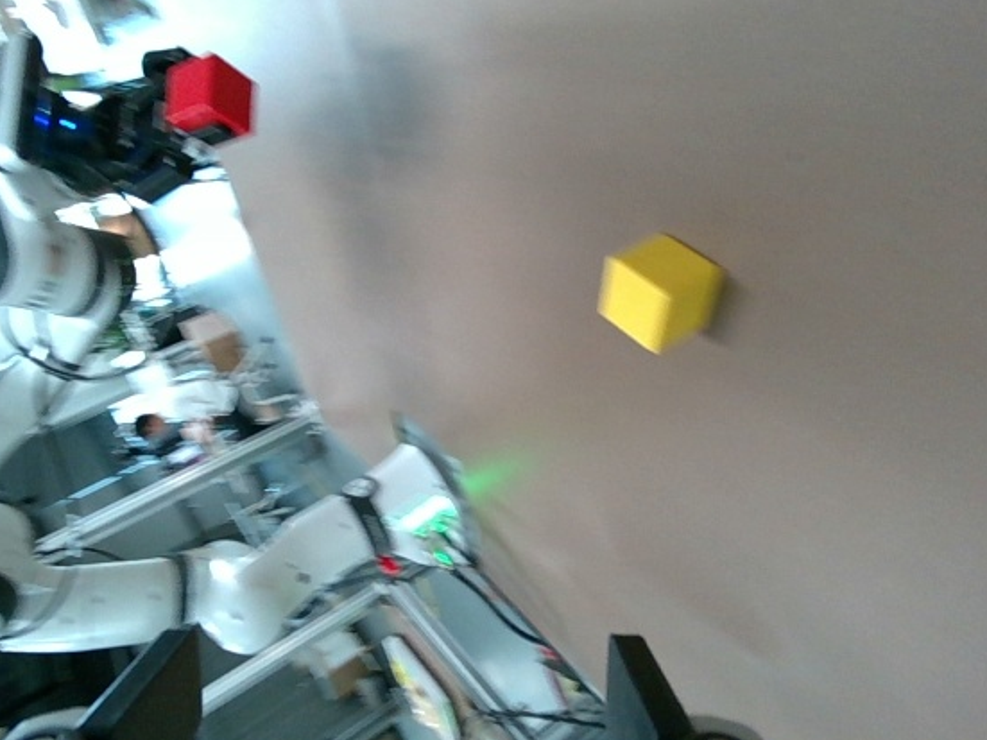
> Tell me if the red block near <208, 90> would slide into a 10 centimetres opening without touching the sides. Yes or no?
Yes.
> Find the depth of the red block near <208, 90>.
54.5 centimetres.
